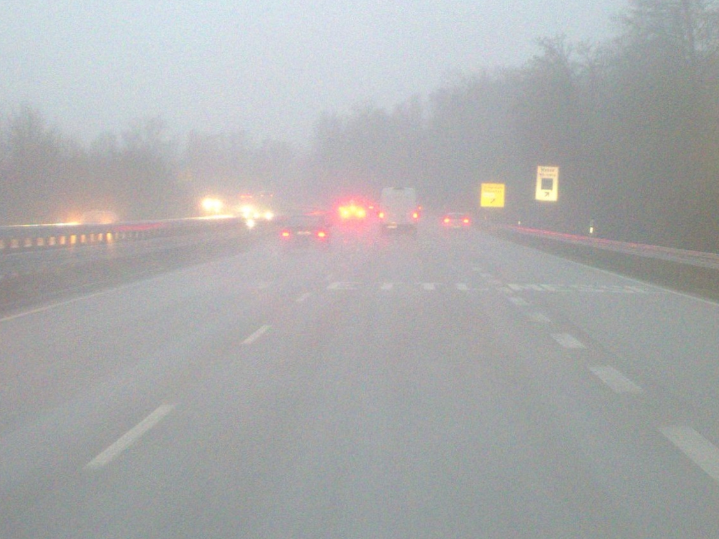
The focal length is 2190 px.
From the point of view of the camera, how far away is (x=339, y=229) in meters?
74.6

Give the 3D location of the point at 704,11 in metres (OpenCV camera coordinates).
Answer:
(6.72, -5.00, 42.30)

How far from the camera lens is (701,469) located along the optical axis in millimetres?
42420

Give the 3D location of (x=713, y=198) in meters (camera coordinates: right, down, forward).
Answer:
(6.90, -1.38, 42.42)

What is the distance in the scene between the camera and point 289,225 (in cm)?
7499

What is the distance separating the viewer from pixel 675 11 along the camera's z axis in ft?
139

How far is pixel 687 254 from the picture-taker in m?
42.6

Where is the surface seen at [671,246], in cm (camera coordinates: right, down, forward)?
(612, -44, 4271)

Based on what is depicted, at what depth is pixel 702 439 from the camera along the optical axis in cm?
4245

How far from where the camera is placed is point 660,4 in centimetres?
4256

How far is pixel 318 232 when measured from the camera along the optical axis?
7456cm

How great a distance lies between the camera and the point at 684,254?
140 feet
